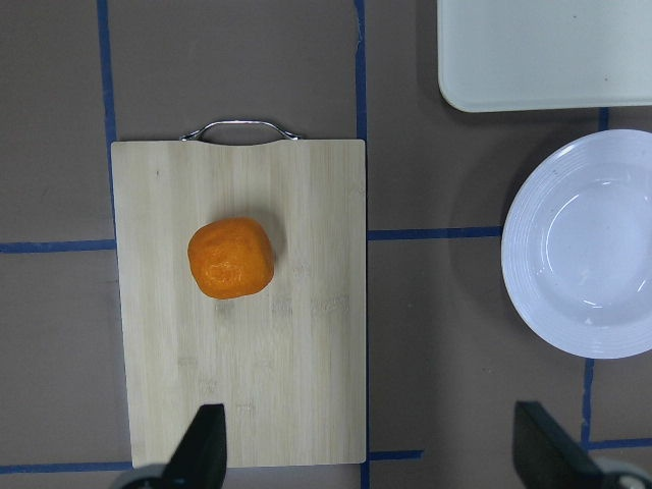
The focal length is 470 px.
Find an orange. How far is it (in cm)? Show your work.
Position in the image: (231, 259)
Opposite edges: (189, 267), (272, 249)
Size in pixels = √((272 - 189)² + (267 - 249)²) = 85 px
Real size ≈ 7.4 cm
Distance from the camera = focal length · real size / size in pixels = 470 · 7.4 / 85 = 40.9 cm
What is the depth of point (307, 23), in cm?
43.9
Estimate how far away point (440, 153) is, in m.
0.460
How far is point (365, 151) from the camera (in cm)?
45.8
